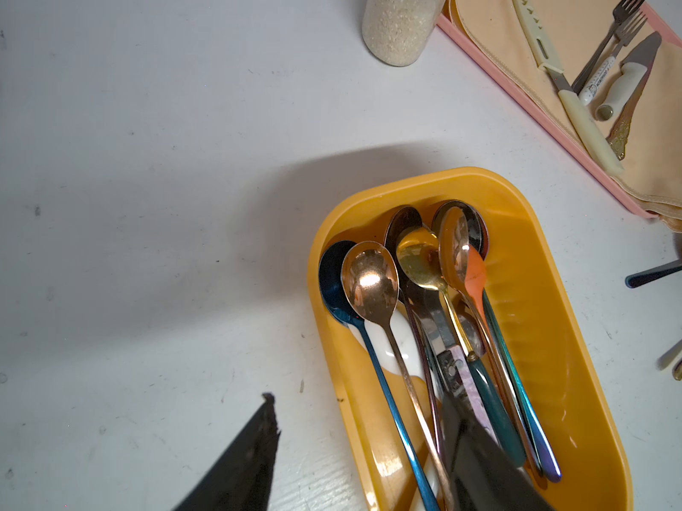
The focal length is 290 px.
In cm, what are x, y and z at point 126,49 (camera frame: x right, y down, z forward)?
(-15.8, -14.3, 22.1)

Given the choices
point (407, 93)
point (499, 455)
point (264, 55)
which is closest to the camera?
point (499, 455)

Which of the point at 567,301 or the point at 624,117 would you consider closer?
the point at 567,301

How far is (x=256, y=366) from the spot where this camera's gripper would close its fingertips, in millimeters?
126

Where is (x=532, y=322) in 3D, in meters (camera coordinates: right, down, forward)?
(0.145, 0.047, 0.207)

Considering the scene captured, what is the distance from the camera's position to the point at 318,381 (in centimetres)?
20.8

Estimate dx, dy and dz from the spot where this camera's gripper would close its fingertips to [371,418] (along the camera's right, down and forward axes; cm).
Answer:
(1.6, 6.2, 11.4)

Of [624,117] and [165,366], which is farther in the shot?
[624,117]

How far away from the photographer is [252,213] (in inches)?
8.59

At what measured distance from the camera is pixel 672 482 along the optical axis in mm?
250

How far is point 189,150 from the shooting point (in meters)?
0.217

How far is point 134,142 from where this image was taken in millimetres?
211

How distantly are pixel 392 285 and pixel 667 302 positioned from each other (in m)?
0.328

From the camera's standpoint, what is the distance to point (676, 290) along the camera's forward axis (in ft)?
0.951

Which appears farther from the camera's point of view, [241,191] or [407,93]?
[407,93]

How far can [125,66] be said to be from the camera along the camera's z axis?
8.60 inches

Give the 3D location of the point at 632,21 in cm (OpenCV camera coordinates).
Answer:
(37.1, -28.0, 33.4)

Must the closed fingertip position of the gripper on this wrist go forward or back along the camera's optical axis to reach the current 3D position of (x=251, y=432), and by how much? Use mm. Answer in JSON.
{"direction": "back", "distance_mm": 17}

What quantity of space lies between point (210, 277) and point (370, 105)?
18.8 centimetres

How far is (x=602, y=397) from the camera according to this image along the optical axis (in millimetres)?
174

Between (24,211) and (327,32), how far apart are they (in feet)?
0.837

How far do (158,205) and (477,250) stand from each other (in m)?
0.236

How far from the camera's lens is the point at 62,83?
20.8cm

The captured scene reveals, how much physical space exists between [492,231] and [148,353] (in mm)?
255

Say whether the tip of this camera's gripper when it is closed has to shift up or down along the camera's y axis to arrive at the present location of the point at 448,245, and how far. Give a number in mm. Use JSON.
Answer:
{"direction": "up", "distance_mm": 55}

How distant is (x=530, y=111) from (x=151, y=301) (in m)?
0.371

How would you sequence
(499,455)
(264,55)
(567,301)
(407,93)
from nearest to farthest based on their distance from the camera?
(499,455) < (567,301) < (264,55) < (407,93)
